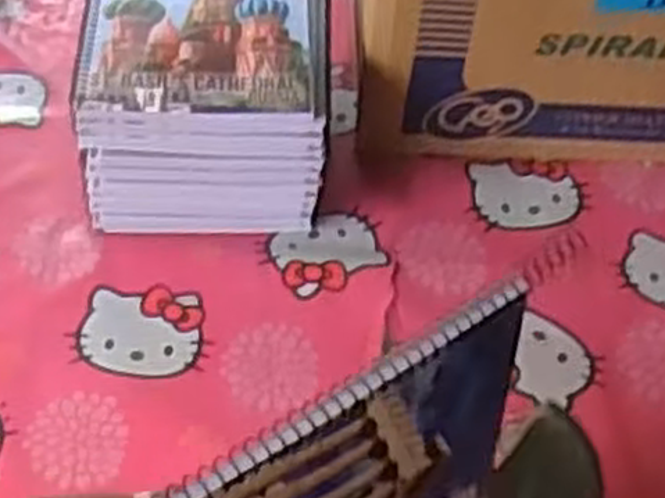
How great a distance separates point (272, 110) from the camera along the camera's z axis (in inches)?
26.82

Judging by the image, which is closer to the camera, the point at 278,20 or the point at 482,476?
the point at 482,476

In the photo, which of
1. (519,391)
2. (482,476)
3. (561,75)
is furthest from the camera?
(561,75)

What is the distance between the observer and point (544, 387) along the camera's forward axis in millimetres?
689

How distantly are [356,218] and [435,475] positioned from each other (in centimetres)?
34.0

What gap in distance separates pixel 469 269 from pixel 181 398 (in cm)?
21.6

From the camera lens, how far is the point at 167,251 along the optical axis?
2.428ft

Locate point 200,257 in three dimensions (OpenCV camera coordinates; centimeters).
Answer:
(-9.0, 0.6, 73.6)

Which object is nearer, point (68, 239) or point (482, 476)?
point (482, 476)

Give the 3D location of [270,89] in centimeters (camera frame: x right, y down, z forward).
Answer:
(-4.0, -10.0, 68.8)

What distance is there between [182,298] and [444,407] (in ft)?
1.050

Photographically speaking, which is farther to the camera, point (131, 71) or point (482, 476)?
point (131, 71)

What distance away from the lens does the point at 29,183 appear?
77.1cm

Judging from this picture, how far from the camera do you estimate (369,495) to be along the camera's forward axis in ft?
1.417

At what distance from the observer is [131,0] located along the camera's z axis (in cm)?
72.8

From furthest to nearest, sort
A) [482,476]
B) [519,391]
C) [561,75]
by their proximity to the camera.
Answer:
[561,75]
[519,391]
[482,476]

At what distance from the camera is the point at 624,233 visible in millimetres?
778

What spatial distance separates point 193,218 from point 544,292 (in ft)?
0.795

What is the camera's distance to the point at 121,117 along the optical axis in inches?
26.59

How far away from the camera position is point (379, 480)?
1.409ft

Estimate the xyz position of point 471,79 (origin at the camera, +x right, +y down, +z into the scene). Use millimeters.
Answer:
(94, -115, 766)

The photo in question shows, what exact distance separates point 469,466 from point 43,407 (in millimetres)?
293

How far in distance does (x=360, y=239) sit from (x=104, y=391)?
0.211 m
